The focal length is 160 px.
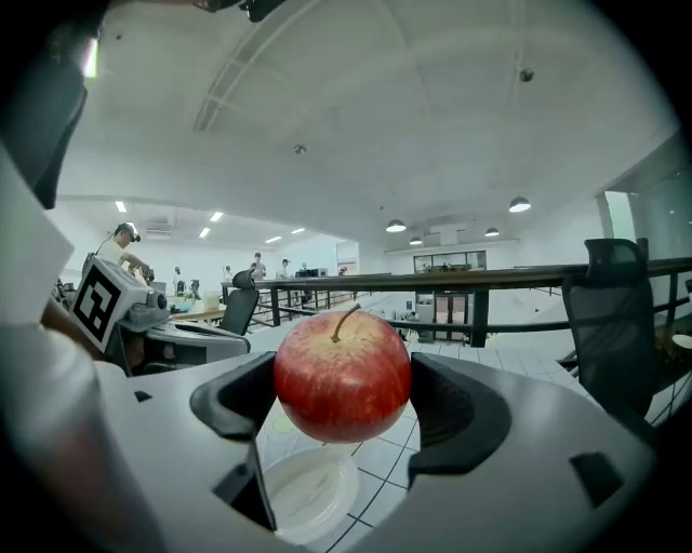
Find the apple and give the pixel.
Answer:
(343, 376)

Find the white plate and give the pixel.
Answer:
(308, 491)

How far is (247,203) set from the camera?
96.71 inches

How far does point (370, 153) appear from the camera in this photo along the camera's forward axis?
283.2 cm

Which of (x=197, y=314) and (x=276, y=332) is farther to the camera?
(x=197, y=314)

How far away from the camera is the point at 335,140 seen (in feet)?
8.308

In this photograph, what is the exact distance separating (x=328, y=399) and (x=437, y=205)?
5.633 meters

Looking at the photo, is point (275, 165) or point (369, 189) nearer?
point (275, 165)

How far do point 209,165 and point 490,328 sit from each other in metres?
3.548

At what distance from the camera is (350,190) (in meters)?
4.005

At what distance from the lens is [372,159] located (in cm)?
297.9

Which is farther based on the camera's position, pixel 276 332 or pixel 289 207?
pixel 289 207

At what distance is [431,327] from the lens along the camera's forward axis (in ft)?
2.157

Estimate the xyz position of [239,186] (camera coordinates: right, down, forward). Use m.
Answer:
(-1.763, -1.470, 2.288)

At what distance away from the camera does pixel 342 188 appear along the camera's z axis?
3984 millimetres

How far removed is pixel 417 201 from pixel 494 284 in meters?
4.646

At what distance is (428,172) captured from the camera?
10.456ft

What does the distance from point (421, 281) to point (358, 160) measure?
3364 millimetres

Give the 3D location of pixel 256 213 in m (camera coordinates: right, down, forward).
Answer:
(-1.564, -1.077, 2.629)
